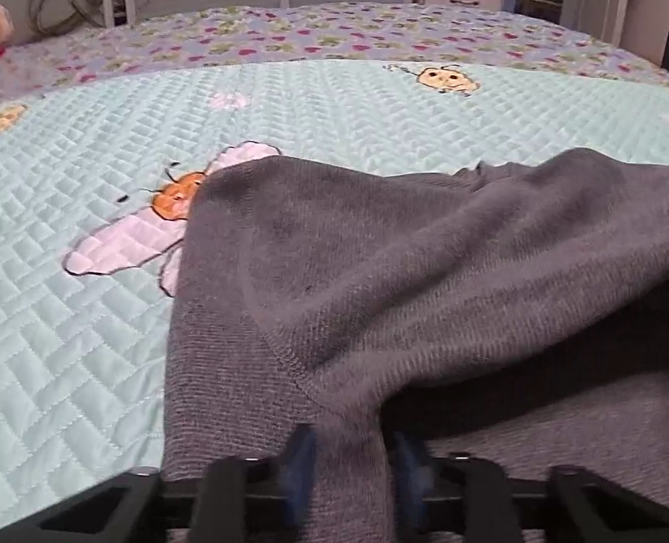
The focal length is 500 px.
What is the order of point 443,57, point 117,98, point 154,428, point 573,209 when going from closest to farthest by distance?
point 154,428
point 573,209
point 117,98
point 443,57

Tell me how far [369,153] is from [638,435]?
0.287 m

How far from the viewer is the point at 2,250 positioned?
0.282 meters

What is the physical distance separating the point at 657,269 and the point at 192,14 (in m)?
1.275

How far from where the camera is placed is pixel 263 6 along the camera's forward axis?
1.940 metres

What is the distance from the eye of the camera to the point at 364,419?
0.495 feet

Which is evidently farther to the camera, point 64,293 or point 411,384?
point 64,293

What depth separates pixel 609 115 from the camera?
1.670 ft

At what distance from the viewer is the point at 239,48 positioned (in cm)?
73.2

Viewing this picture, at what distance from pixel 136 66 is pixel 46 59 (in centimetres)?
39.3

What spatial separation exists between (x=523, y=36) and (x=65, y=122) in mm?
882

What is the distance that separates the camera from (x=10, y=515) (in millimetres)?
141

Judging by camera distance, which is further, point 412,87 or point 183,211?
point 412,87

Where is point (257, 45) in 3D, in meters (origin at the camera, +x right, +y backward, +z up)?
(-0.127, -0.746, 0.370)

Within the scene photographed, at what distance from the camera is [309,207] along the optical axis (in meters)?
0.261

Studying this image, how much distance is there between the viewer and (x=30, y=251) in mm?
280

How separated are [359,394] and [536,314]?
0.067 metres

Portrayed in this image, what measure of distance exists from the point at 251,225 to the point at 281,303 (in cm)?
6.5

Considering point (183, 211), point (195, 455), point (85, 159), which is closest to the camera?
point (195, 455)

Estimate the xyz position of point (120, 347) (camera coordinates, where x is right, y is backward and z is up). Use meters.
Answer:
(-0.100, -0.214, -0.034)

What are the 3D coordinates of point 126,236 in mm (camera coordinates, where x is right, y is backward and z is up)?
(-128, -289, 24)

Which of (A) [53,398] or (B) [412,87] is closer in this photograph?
(A) [53,398]

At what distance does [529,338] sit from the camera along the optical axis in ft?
0.516
